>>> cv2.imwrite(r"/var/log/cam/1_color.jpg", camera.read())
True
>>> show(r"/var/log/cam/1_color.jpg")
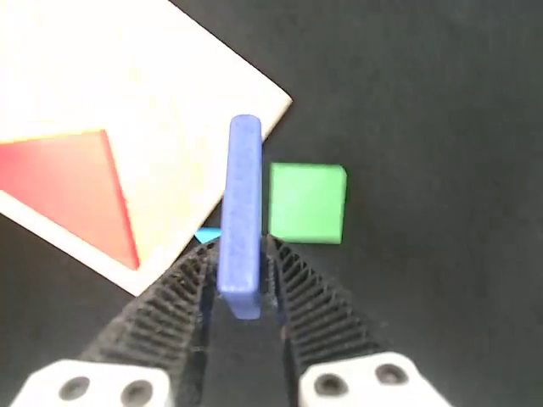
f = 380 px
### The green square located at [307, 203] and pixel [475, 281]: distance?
115 millimetres

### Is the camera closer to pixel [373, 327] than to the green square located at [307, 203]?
yes

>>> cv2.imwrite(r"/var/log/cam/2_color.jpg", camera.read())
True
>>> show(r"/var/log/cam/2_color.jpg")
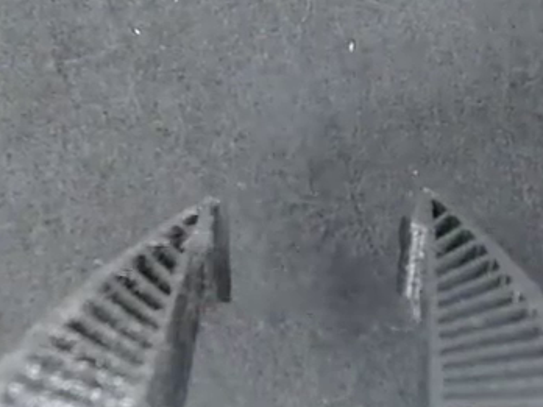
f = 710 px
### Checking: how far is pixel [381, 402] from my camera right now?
155 millimetres

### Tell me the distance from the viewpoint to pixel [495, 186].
156 millimetres

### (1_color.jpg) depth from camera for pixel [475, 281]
224 millimetres

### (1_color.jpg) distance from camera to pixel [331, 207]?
194 millimetres

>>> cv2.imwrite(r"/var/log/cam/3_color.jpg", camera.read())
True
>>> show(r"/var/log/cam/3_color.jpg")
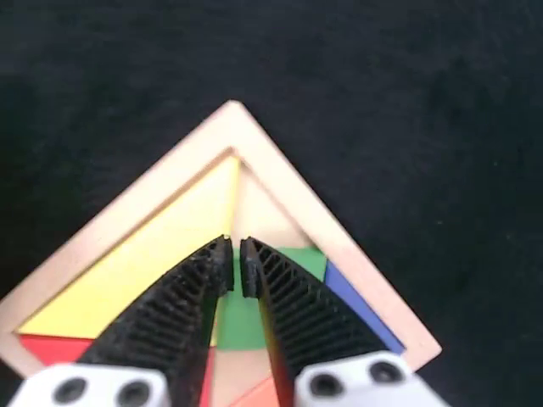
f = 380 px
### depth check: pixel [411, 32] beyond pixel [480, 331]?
no

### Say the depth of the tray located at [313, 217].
142 millimetres

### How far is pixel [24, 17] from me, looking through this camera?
121 millimetres

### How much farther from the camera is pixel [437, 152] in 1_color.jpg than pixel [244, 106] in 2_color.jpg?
48 millimetres

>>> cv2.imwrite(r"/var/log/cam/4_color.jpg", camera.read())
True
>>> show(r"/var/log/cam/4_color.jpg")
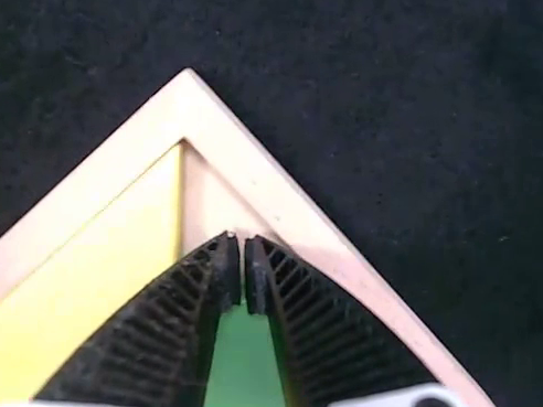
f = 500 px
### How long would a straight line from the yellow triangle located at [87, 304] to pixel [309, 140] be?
69 millimetres

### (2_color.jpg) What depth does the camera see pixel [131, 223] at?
158 millimetres

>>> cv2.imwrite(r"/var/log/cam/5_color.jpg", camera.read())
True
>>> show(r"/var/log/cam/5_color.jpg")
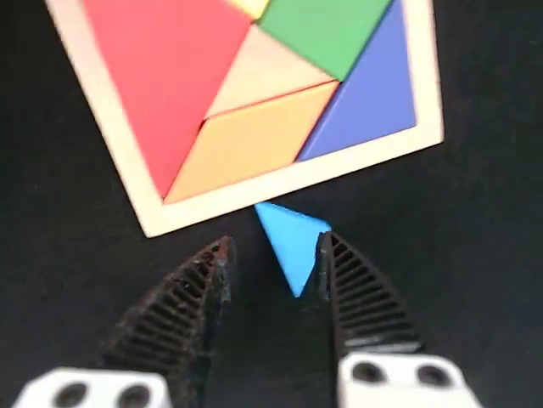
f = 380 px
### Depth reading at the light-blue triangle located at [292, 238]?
161 millimetres

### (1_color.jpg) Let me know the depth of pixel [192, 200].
187 millimetres

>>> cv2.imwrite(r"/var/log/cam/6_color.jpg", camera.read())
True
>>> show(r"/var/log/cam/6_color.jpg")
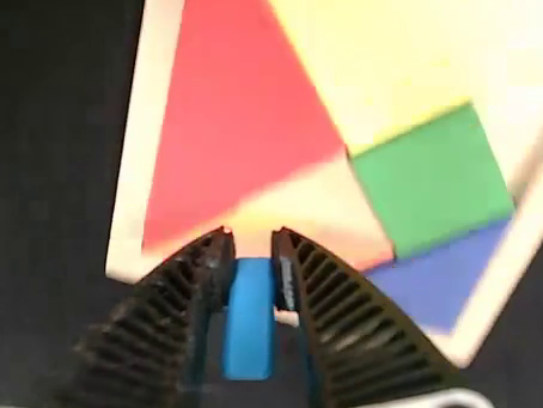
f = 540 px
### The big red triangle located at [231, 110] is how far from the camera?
145 millimetres

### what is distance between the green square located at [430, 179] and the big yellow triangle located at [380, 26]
46 millimetres

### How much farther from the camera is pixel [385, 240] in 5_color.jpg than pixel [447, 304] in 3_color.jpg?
24 millimetres

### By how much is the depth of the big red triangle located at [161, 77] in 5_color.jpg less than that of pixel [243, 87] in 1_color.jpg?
51 millimetres

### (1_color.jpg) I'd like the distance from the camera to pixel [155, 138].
183 millimetres

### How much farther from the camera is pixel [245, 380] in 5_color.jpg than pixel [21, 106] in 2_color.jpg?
28 millimetres

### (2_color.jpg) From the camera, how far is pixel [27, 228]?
159 millimetres

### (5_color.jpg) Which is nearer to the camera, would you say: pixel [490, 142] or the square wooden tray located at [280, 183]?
the square wooden tray located at [280, 183]

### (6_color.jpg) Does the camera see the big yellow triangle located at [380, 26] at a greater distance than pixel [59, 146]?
no

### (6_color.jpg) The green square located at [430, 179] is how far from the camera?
154 millimetres

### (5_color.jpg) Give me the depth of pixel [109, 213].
148 millimetres

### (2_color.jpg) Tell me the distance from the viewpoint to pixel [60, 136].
160 millimetres

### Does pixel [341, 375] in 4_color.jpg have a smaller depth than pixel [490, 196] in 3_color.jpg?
yes

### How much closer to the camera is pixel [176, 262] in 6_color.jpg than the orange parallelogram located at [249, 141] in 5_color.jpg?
27 millimetres

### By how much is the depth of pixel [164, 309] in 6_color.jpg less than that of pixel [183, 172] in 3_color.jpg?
34 millimetres

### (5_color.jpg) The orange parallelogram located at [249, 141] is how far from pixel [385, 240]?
82 millimetres

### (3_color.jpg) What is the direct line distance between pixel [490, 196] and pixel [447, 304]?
46 millimetres

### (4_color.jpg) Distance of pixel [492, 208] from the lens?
128 millimetres

